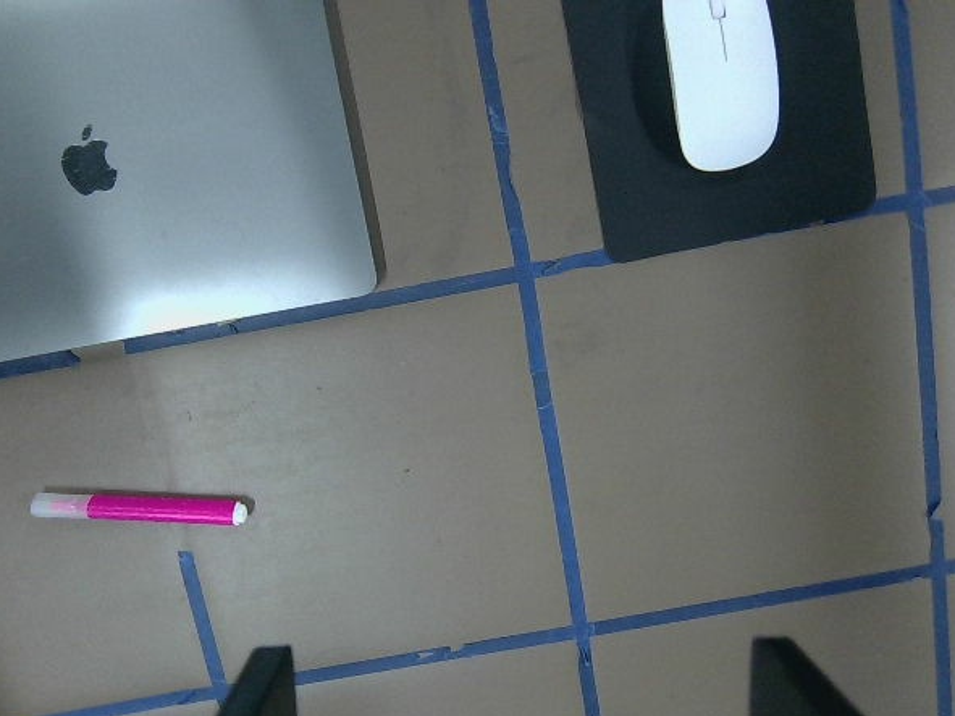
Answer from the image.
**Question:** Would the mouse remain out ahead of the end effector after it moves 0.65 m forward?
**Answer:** no

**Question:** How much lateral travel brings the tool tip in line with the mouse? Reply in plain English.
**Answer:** It's 0.122 m right.

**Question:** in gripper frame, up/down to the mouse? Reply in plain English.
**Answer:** Moving 0.220 m up aligns it.

